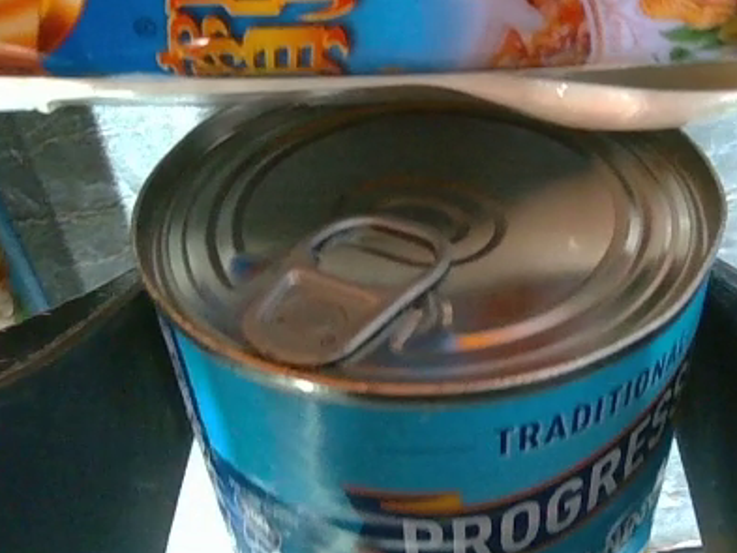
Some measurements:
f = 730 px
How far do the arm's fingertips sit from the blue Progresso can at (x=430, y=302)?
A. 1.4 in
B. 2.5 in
B
